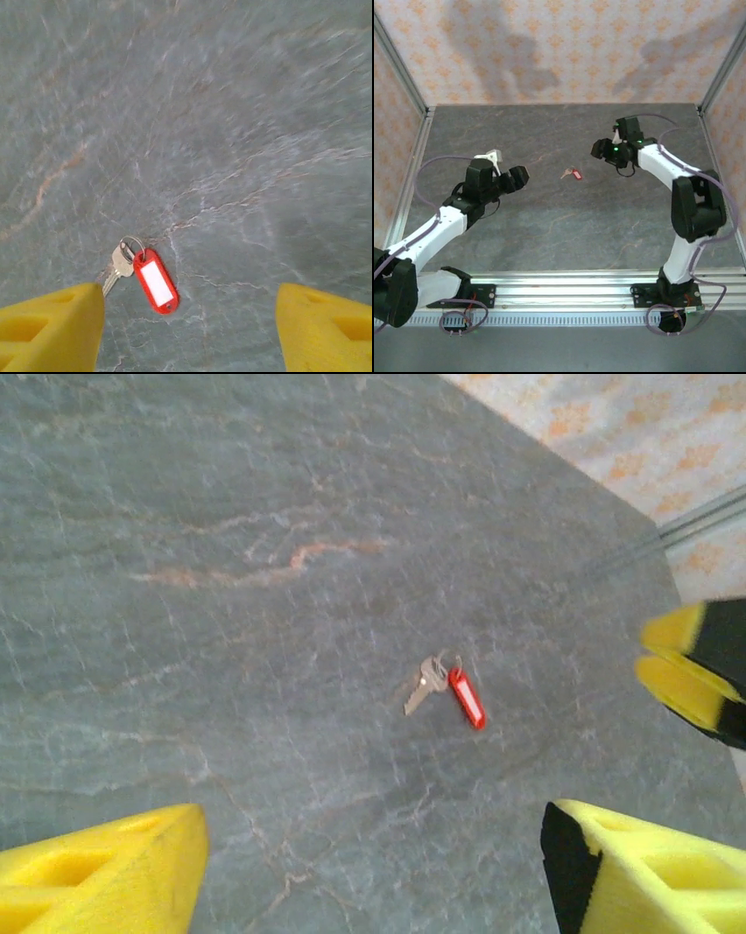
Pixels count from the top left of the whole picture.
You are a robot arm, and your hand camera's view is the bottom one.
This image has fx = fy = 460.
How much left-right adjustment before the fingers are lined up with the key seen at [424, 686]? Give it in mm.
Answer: 35 mm right
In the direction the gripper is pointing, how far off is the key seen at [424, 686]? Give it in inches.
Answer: 8.2 in
